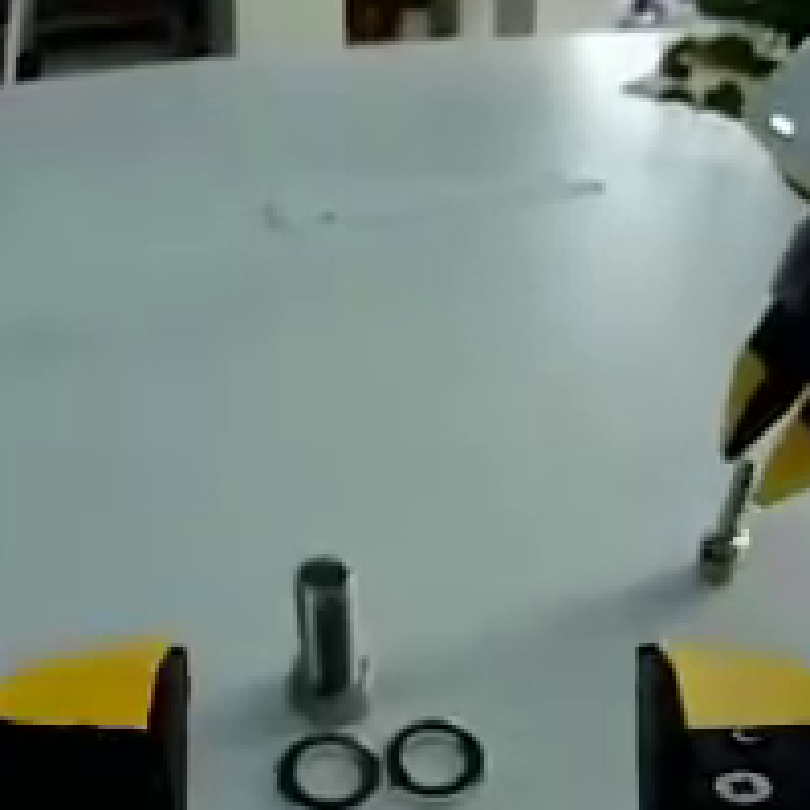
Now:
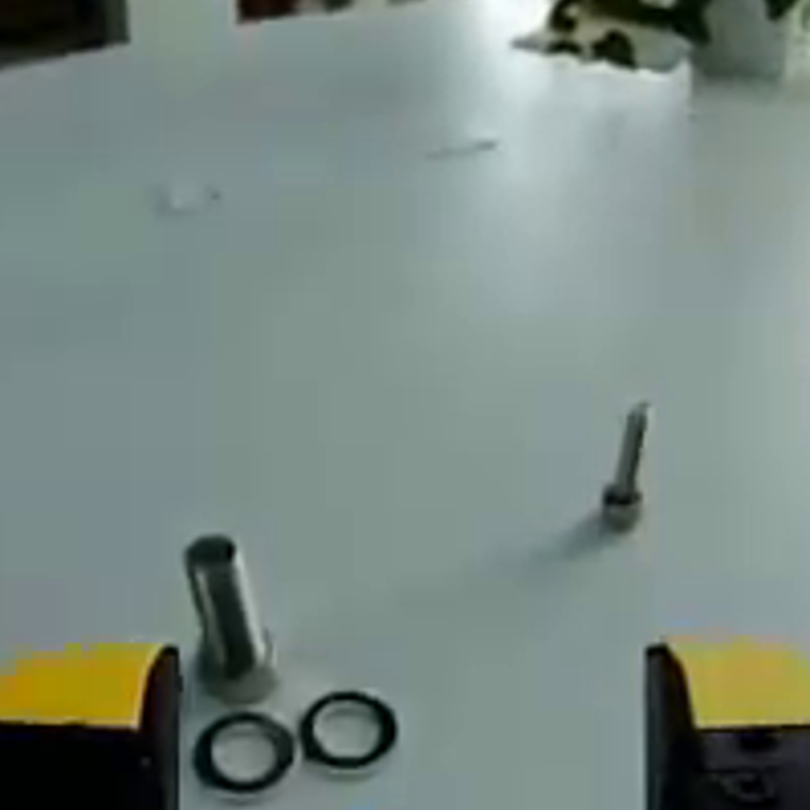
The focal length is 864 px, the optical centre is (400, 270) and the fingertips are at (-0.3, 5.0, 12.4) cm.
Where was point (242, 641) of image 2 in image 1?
[340, 663]
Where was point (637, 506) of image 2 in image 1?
[733, 558]
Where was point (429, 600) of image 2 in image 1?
[521, 636]
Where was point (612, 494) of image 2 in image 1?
[710, 544]
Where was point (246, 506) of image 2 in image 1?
[336, 526]
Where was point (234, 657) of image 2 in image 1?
[328, 678]
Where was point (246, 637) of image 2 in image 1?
[345, 660]
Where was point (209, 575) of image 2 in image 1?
[318, 597]
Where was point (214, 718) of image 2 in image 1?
[300, 737]
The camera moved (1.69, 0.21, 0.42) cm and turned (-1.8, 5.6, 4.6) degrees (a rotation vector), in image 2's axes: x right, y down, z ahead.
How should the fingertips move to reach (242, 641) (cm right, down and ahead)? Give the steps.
Match in image 1: (340, 663)
Lens distortion: too large to triangulate
Estimated depth ≈ 27.6 cm
Right of the camera ≈ -5.5 cm
Down from the camera ≈ 12.8 cm
From the fingertips = (right, down, depth) − fingertips = (-5.5, 12.8, 27.6) − (-0.3, 5.0, 12.4) = (-5.2, 7.8, 15.2) cm
Between the fingers? no
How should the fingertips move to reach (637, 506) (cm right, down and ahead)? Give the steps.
Match in image 1: (733, 558)
Lens distortion: too large to triangulate
Estimated depth ≈ 35.6 cm
Right of the camera ≈ 10.3 cm
Down from the camera ≈ 10.3 cm
From the fingertips = (right, down, depth) − fingertips = (10.3, 10.3, 35.6) − (-0.3, 5.0, 12.4) = (10.6, 5.3, 23.2) cm
Between the fingers? no
